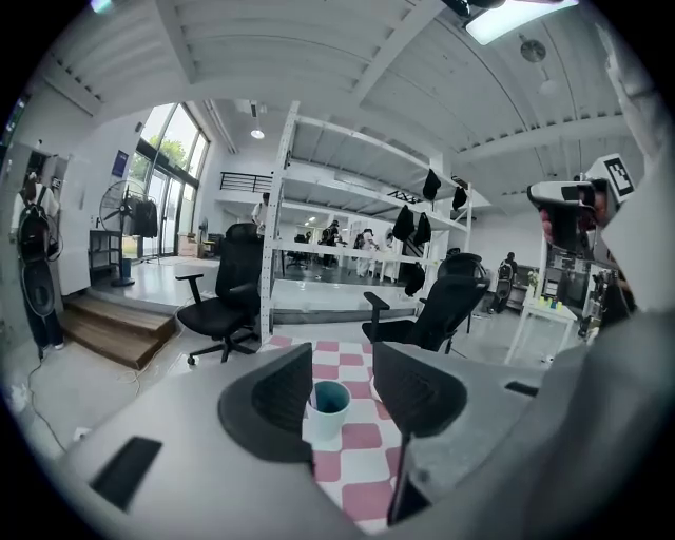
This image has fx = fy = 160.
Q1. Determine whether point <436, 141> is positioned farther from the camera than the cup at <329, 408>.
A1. Yes

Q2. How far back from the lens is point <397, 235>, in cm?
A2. 111.4

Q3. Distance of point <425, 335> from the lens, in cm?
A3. 79.3

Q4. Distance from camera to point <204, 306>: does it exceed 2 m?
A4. No

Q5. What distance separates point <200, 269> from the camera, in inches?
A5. 104.3

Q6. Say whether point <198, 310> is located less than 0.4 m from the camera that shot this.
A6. No

